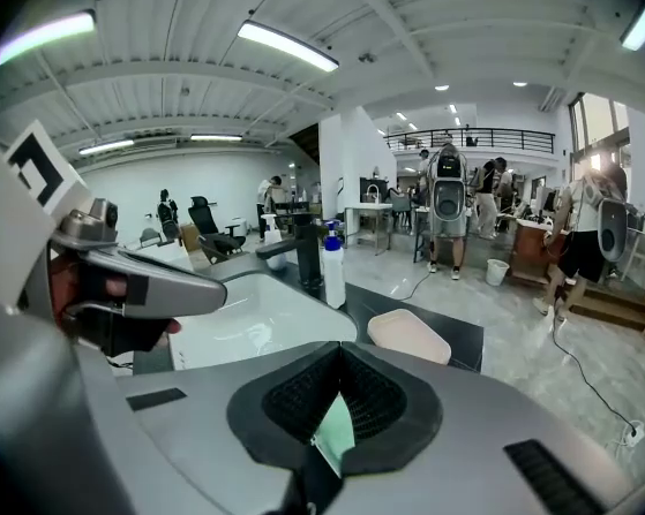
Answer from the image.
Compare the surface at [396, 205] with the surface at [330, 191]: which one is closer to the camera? surface at [396, 205]
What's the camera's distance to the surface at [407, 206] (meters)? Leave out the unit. 2.91
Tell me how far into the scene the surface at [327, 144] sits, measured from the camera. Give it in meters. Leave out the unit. 3.38
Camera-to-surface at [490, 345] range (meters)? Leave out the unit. 0.84
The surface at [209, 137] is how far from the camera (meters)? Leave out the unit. 3.13
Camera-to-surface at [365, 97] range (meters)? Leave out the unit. 2.28
